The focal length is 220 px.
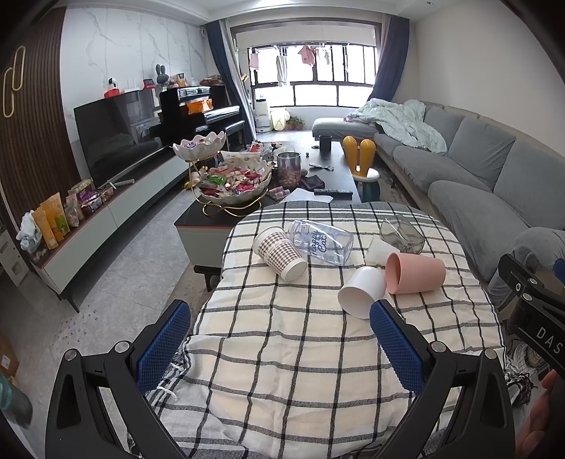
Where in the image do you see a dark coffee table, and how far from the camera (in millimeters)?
(317, 169), 1081 millimeters

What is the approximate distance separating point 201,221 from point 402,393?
2.498 ft

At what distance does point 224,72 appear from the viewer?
2574 mm

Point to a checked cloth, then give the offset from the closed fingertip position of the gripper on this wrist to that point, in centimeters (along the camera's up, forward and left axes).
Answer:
(282, 339), offset (-11.5, 17.2, -0.5)

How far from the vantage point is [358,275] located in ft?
1.021

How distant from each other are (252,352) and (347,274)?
224 mm

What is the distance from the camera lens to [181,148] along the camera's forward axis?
609 millimetres

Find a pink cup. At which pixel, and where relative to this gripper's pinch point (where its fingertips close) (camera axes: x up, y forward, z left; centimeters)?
(415, 273), offset (-2.0, 17.4, -22.4)

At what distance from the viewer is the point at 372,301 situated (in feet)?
0.926

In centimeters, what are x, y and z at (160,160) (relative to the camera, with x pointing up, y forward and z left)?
(77.1, 178.7, 116.8)

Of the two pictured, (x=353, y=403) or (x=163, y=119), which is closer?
(x=353, y=403)

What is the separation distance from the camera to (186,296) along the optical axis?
3.268 feet

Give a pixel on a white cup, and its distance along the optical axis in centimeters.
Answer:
(360,291), 29.0 centimeters

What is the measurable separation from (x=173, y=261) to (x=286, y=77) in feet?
13.413

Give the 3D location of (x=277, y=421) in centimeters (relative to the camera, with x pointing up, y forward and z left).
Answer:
(-22.8, 20.2, 0.3)

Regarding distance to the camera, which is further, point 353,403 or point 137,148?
point 137,148

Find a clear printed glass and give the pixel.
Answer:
(319, 241)

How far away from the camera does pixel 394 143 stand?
5.189 feet

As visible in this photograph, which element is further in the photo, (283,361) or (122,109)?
(122,109)

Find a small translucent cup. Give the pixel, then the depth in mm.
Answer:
(377, 250), 386 mm

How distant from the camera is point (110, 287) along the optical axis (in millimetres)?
1042

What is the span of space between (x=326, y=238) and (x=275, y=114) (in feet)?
15.194

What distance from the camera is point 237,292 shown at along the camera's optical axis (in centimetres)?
38.0
